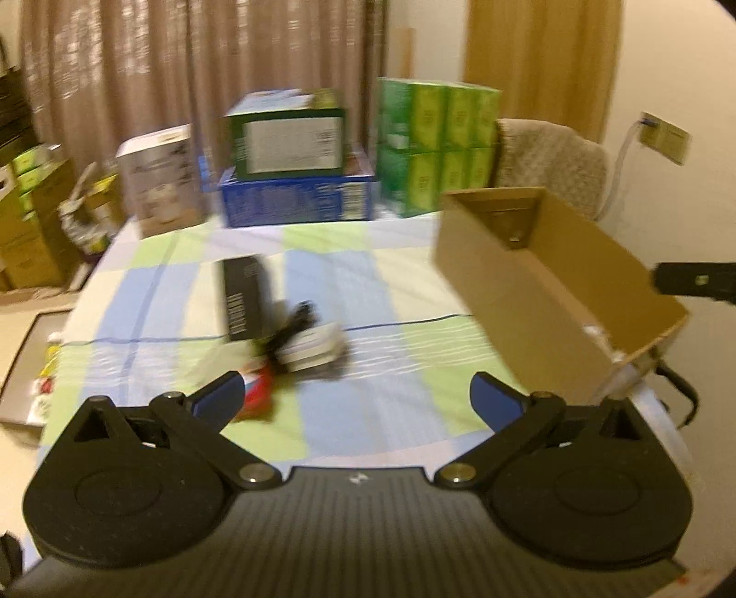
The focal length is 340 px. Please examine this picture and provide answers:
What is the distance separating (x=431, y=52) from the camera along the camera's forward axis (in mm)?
765

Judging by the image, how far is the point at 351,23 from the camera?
111.0 cm

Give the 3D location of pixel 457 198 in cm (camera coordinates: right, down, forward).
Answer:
(14.3, -13.5, 47.4)

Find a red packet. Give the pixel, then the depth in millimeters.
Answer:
[256, 399], 315 millimeters

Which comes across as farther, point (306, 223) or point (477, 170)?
point (477, 170)

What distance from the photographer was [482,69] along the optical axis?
2.081 feet

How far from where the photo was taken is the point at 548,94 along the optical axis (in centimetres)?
68.0

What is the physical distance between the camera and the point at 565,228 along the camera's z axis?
48.7cm

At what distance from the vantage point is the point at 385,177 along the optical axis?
0.65 meters

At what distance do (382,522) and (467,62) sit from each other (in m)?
0.83

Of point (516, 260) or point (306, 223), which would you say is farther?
point (306, 223)

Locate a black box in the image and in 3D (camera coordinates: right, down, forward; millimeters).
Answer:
[243, 298], at (-107, 6, 307)

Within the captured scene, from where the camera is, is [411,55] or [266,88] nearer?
[411,55]

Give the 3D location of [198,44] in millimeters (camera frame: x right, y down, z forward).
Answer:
(-673, -1041, 1049)

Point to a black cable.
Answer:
[295, 329]

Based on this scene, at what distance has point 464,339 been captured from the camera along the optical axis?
0.43 m

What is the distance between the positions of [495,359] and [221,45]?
156.1 centimetres

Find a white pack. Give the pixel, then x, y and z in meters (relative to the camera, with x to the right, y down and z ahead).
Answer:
(313, 351), at (-0.047, 0.062, 0.354)

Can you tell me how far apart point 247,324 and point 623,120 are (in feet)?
3.49

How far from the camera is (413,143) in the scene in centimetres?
57.0

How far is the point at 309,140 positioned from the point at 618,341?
594mm
